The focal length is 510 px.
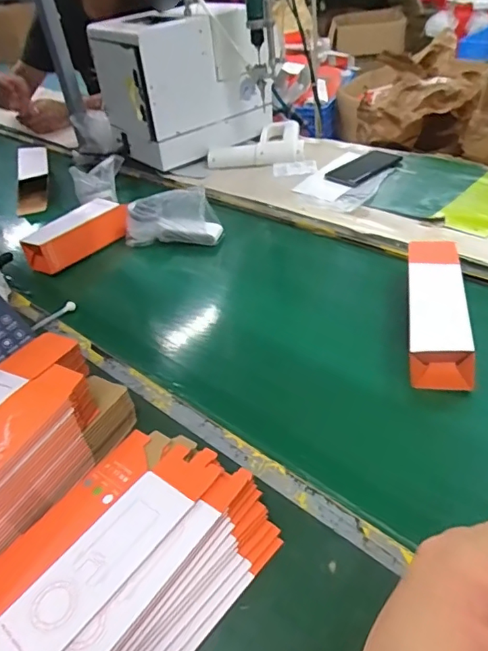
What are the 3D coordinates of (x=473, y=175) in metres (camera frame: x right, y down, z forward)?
(0.425, -0.278, 0.945)

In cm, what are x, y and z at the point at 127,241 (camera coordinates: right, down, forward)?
(-20.1, -14.5, 88.5)

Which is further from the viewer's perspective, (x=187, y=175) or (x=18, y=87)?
(x=18, y=87)

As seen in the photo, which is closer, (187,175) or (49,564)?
(49,564)

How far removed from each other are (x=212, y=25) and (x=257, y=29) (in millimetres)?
96

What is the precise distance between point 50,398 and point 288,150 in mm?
772

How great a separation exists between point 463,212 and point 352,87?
5.700 ft

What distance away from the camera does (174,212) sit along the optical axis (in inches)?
34.30

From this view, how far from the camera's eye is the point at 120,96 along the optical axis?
1104 mm

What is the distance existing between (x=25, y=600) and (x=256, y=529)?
0.631 ft

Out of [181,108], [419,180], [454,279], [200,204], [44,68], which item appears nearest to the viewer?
[454,279]

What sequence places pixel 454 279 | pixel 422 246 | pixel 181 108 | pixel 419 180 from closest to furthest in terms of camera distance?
1. pixel 454 279
2. pixel 422 246
3. pixel 419 180
4. pixel 181 108

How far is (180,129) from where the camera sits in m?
1.06

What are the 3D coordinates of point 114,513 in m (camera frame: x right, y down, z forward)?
(-0.113, 0.165, 0.447)

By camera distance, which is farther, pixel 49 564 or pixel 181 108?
pixel 181 108

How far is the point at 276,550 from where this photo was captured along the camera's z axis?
1.453 ft

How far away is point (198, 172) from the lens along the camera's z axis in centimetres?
108.6

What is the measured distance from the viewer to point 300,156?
1067mm

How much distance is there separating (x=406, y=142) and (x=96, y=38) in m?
1.10

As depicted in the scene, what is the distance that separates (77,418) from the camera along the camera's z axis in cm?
50.6

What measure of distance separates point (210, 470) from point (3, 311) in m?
0.30

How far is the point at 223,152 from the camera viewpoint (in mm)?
1083

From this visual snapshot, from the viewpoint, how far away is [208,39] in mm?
1009
